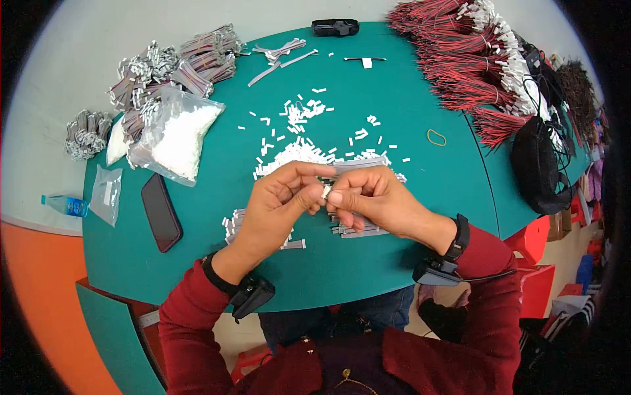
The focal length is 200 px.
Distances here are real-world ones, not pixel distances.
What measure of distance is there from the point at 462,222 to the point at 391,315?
0.325m

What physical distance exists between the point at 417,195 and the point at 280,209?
0.725ft

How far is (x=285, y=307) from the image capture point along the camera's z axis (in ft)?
0.925

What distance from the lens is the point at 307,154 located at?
0.316 m

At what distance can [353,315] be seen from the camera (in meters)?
0.407

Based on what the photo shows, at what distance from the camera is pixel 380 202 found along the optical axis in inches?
7.75

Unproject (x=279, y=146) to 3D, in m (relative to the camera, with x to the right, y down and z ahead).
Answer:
(-0.048, -0.075, 0.327)

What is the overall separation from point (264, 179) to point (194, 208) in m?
0.203

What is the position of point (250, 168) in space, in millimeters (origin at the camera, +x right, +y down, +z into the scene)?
(-95, -39, 323)

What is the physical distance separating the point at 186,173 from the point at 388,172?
1.094 ft

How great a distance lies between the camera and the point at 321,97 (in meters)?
0.338

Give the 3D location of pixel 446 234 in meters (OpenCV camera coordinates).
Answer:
(0.167, 0.051, 0.198)

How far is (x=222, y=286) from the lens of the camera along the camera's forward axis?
0.221 metres

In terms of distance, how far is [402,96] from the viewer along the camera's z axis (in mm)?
320

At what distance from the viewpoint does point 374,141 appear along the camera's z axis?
0.311 m

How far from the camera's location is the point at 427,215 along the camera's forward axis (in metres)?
0.198

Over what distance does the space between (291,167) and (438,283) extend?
0.236 meters

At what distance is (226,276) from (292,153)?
20.7 centimetres
